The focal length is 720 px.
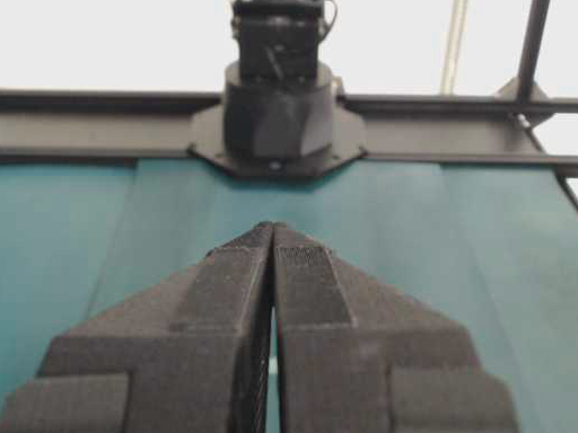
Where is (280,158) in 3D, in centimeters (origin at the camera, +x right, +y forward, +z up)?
(-0.9, 76.3, 6.2)

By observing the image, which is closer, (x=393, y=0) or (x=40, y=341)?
(x=40, y=341)

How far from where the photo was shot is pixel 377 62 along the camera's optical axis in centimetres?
113.6

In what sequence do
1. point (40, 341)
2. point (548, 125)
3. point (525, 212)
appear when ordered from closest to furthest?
point (40, 341) < point (525, 212) < point (548, 125)

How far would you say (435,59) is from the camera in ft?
3.710

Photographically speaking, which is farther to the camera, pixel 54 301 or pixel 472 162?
pixel 472 162

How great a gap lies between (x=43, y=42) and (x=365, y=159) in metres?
0.595

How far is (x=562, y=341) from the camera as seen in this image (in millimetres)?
572

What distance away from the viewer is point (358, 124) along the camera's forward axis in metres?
0.860

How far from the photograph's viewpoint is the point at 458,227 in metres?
0.698

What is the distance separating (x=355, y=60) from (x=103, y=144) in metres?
0.473

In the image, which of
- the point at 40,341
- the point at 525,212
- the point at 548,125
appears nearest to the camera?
the point at 40,341

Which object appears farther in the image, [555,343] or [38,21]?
[38,21]

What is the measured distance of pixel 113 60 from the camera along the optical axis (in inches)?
44.26

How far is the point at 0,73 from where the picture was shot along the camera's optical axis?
114.9 centimetres

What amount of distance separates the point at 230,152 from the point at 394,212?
7.60 inches

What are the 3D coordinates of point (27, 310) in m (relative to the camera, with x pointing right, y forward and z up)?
(-0.214, 0.588, -0.077)

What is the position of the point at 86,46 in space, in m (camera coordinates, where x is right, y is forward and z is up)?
(-0.316, 1.115, 0.265)

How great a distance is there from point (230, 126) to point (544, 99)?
17.48 inches

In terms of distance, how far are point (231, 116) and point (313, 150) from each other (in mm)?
95

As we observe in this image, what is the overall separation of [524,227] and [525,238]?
22mm

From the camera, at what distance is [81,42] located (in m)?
1.112

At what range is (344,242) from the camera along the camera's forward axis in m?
0.662
